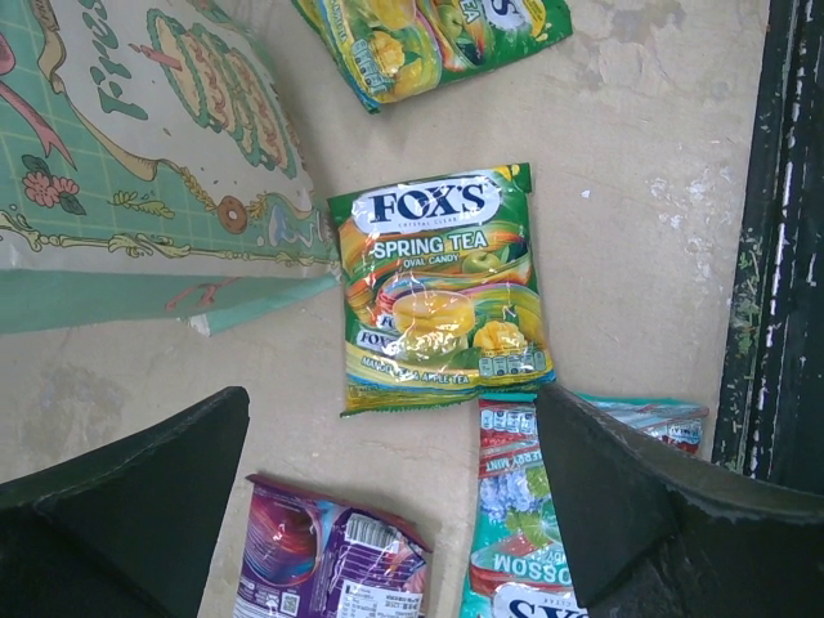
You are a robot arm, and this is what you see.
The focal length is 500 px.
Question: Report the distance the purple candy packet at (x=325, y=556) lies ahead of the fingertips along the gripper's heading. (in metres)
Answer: I'd say 0.015 metres.

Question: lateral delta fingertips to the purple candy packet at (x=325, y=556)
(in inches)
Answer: Looks like 2.0 inches to the left.

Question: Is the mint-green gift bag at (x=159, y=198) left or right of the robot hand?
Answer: Left, no doubt.

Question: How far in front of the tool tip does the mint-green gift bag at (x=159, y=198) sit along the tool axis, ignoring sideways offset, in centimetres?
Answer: About 9.7 centimetres, forward only.

